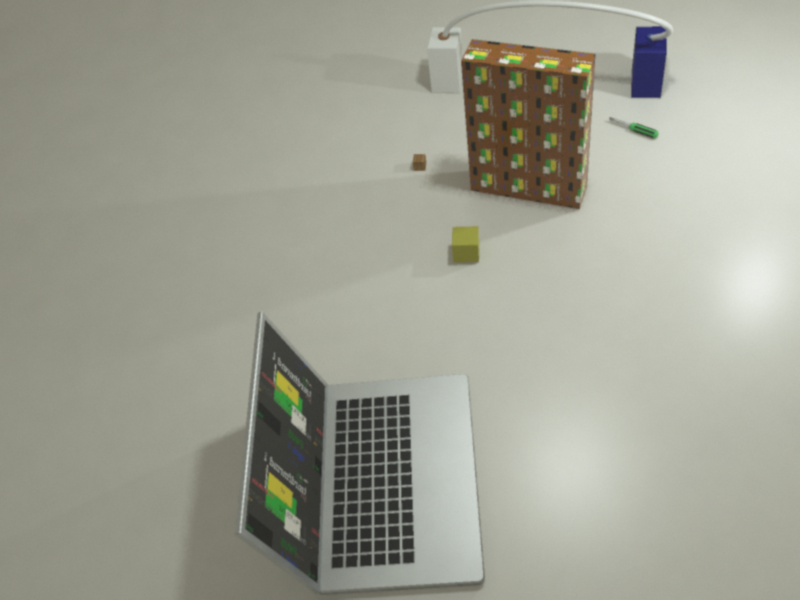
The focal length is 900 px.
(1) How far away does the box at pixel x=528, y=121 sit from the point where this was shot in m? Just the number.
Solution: 1.46
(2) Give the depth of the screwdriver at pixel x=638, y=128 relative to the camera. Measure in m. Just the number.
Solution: 1.66
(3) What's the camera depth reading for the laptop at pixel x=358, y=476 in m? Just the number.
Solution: 1.28
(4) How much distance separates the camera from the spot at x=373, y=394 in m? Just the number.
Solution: 1.36
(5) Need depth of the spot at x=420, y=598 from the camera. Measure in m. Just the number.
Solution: 1.17
